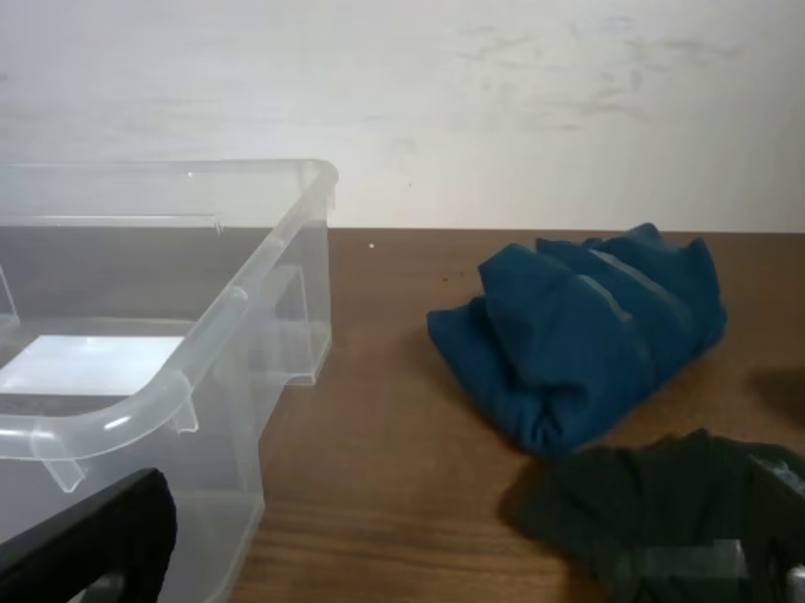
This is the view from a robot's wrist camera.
**Going 50 cm along the direction the fingers point: short of the blue garment seen at (597, 312) still?**
No.

**Tell me which way, left or right, the TCP should go for the blue garment seen at (597, 312).**
Right.

